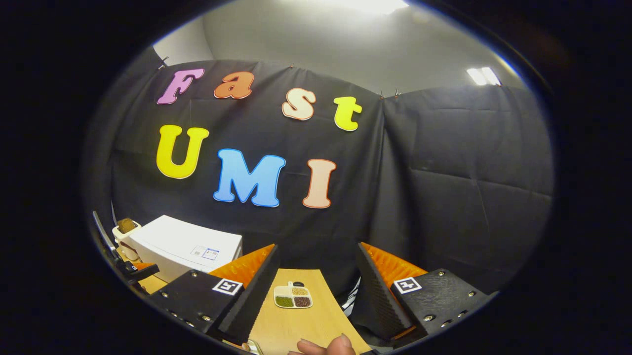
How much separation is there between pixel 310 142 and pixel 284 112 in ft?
0.76

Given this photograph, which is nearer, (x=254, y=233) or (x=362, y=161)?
(x=254, y=233)

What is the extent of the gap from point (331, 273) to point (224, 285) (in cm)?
91.7

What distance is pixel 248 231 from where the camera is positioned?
2.184 ft

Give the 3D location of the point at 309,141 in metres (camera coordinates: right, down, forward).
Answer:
(-0.037, -0.231, 0.784)

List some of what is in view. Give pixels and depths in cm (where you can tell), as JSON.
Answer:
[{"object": "microwave", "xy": [182, 244]}, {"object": "dish", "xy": [293, 297], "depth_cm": 46.8}]

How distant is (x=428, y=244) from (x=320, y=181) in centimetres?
62.1

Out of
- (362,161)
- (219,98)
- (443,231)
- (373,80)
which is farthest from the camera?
(373,80)

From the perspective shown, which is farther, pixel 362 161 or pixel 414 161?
pixel 362 161

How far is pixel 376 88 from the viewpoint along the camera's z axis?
3.578ft

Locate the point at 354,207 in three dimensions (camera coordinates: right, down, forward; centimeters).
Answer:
(20.8, 16.4, 82.6)

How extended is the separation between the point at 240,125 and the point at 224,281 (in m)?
0.75

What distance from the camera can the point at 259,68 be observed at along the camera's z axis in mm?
659

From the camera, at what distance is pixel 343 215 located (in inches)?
31.97

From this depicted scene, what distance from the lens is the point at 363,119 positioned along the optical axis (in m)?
0.94

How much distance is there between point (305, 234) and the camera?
0.75m

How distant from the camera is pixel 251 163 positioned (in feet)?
2.20

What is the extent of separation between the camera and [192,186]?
56.6 cm
